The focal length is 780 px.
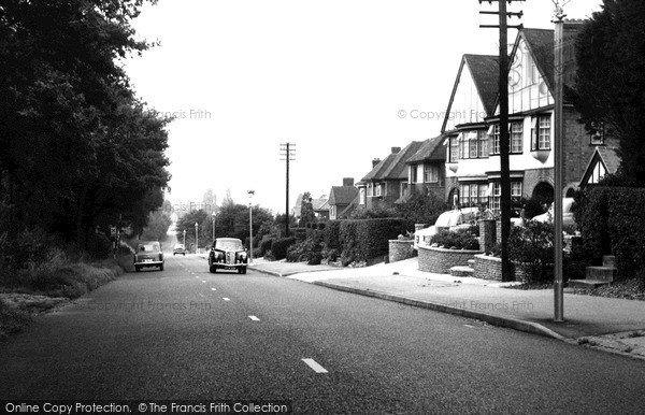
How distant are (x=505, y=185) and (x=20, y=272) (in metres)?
14.9

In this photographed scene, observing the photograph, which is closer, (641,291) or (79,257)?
(641,291)

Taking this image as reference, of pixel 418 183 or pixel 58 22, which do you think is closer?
pixel 58 22

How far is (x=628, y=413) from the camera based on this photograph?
691cm

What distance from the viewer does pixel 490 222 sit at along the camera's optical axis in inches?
1113

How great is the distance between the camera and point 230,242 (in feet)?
139

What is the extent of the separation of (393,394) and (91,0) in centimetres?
1281

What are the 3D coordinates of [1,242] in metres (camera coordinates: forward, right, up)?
(25.06, -10.30, -1.12)

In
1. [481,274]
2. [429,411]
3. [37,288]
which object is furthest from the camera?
[481,274]

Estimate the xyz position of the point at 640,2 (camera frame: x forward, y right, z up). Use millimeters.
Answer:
(19781, 8045, 5187)

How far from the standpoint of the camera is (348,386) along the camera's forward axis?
26.4ft

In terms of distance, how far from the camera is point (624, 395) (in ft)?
25.4

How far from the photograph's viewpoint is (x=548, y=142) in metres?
43.9

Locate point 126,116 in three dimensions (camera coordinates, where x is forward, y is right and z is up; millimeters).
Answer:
(31719, -7967, 3689)

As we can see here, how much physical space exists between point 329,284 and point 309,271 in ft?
38.6

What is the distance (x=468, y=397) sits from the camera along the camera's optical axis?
24.8ft

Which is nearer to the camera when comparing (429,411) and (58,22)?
(429,411)

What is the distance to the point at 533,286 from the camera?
2247cm

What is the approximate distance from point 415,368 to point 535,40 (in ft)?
131

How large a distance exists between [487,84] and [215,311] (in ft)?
126

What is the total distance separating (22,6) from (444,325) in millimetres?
10499

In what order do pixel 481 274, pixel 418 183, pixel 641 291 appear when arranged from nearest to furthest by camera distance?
pixel 641 291
pixel 481 274
pixel 418 183

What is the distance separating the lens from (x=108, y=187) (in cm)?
4322
